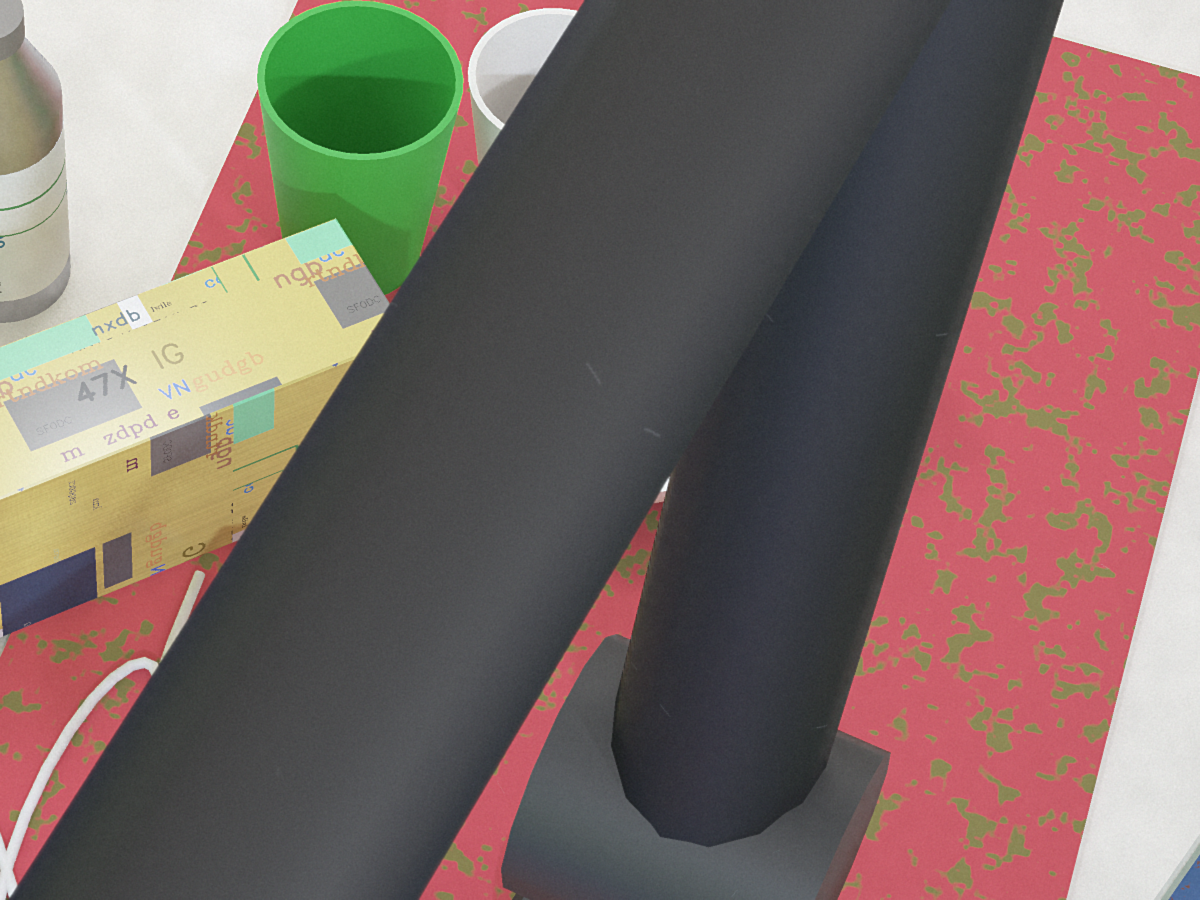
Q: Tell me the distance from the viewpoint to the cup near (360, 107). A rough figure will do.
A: roughly 1.6 meters
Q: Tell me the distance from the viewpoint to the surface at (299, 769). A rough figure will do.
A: roughly 0.8 meters
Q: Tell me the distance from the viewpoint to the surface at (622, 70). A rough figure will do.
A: roughly 0.8 meters
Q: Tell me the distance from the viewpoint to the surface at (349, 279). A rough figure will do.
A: roughly 1.5 meters
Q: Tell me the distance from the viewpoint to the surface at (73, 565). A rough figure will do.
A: roughly 1.5 meters
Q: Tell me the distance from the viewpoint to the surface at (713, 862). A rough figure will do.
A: roughly 1.3 meters
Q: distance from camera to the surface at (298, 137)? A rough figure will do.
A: roughly 1.5 meters
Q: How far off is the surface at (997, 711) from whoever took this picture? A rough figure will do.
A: roughly 1.5 meters
